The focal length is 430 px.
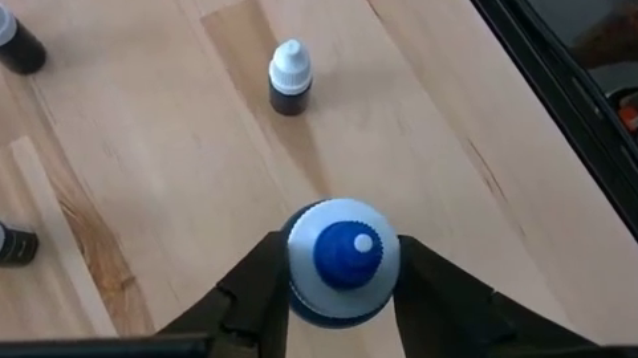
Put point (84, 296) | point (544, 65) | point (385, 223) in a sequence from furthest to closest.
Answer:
1. point (544, 65)
2. point (84, 296)
3. point (385, 223)

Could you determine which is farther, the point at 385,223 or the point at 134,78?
the point at 134,78

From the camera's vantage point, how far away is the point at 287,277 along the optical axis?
8.4 centimetres

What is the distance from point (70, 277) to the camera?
0.178 meters

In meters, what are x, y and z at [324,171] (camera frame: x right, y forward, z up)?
(0.002, 0.199, 0.003)

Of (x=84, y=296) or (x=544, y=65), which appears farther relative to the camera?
(x=544, y=65)

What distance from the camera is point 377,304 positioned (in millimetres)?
93

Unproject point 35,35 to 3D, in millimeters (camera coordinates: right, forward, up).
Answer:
(-137, 204, 69)

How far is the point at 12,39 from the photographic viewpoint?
0.177 m

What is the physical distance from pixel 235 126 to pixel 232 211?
4.0 cm

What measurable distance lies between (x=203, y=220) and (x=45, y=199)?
70 millimetres

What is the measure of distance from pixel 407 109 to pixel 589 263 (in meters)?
0.110

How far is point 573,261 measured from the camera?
19.8cm

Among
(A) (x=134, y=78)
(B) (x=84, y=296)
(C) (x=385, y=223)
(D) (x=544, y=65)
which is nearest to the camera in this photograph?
(C) (x=385, y=223)

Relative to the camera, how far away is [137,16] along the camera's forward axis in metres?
0.211

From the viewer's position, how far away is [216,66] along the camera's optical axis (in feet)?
0.681

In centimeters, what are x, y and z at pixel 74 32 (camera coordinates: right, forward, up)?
(-11.8, 20.6, 7.1)

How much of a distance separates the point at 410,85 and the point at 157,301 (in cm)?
15.4

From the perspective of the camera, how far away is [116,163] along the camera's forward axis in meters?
0.192

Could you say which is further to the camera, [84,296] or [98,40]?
[98,40]

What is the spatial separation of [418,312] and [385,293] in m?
0.010

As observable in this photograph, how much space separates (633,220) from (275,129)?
0.577 ft

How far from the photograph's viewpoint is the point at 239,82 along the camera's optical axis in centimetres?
20.7
